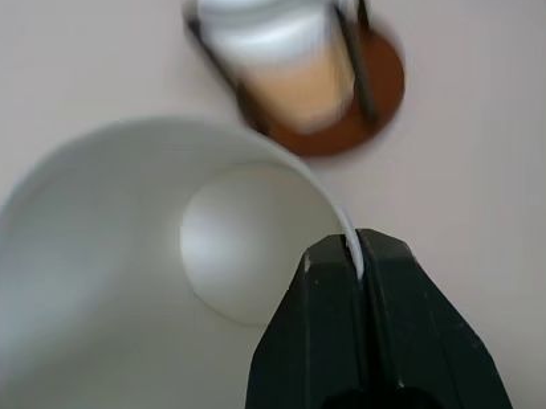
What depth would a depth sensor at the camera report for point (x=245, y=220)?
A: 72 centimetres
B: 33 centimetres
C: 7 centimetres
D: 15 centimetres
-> D
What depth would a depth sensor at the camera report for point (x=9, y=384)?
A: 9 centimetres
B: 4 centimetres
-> A
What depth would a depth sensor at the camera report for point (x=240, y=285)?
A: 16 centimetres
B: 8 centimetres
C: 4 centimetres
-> A
